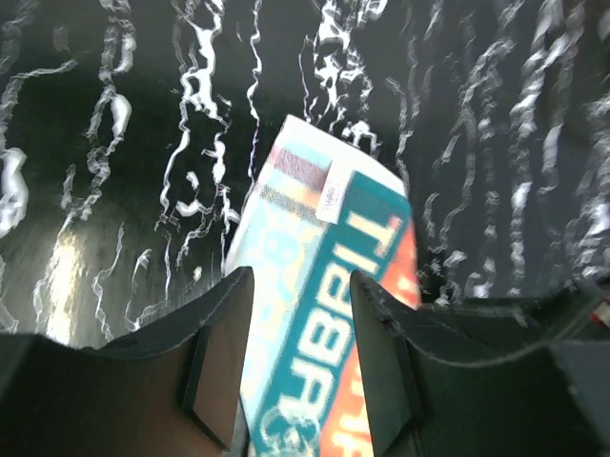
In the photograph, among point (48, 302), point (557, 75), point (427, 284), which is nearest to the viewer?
point (48, 302)

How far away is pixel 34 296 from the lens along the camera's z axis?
23.7cm

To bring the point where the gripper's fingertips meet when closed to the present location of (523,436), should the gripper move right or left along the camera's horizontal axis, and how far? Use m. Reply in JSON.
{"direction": "right", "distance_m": 0.026}

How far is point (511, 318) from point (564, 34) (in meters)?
0.34

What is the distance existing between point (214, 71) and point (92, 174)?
0.365 ft

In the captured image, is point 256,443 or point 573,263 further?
point 573,263

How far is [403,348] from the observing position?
0.251ft

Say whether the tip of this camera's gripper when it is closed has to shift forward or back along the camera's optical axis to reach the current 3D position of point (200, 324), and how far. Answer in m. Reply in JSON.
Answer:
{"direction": "back", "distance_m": 0.061}

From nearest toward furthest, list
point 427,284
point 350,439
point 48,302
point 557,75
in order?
point 48,302 < point 350,439 < point 427,284 < point 557,75

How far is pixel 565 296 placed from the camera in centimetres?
20.3

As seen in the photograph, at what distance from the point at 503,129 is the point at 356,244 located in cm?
19.9

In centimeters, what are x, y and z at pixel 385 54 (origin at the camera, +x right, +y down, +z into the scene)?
(6.8, -15.2, 31.5)

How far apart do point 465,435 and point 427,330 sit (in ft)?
0.11

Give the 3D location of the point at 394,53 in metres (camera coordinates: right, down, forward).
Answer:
(0.076, -0.154, 0.318)

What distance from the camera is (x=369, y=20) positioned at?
0.31 m

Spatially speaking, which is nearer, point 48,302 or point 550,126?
point 48,302

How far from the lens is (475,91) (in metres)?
0.35

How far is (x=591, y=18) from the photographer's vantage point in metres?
0.40

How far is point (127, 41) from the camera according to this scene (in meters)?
0.25

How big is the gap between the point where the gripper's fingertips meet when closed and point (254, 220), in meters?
0.14

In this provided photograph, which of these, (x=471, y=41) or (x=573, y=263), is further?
(x=573, y=263)

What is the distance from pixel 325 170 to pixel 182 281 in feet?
0.45

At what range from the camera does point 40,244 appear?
0.778ft

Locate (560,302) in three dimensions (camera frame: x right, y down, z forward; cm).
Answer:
(14.2, 3.9, 20.6)

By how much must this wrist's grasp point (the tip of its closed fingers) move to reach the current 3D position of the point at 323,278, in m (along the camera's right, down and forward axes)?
(0.015, 0.017, 0.143)

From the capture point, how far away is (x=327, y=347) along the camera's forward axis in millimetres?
291

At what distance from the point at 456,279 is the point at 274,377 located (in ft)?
0.64
